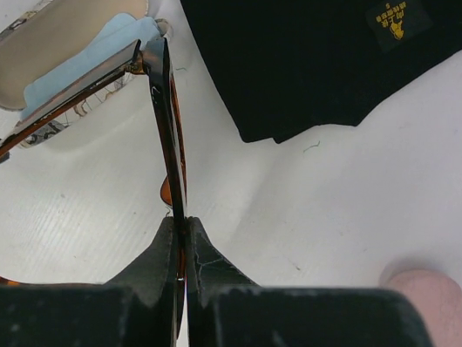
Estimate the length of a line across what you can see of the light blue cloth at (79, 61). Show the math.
Physical span ≈ 13.2 cm
Edge pixels: (24, 94), (152, 18)
Span in the image = √((152 − 24)² + (94 − 18)²) = 149 px
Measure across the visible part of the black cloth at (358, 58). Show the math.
Physical span ≈ 20.1 cm
Edge pixels: (203, 58), (446, 58)
Span in the image = 446 − 203 = 243 px
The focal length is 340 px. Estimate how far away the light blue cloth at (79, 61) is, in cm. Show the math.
Depth = focal length × physical span ÷ span in the image = 340 × 13.2 ÷ 149 = 30.1 cm
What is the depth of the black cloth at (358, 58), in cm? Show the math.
Depth = focal length × physical span ÷ span in the image = 340 × 20.1 ÷ 243 = 28.1 cm
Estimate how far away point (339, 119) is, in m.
0.28
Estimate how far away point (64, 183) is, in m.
0.32
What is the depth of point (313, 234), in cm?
30.8
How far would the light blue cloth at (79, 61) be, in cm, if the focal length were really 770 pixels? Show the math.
Depth = focal length × physical span ÷ span in the image = 770 × 13.2 ÷ 149 = 68.2 cm
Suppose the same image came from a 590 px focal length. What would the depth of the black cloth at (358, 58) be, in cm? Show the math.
Depth = focal length × physical span ÷ span in the image = 590 × 20.1 ÷ 243 = 48.8 cm
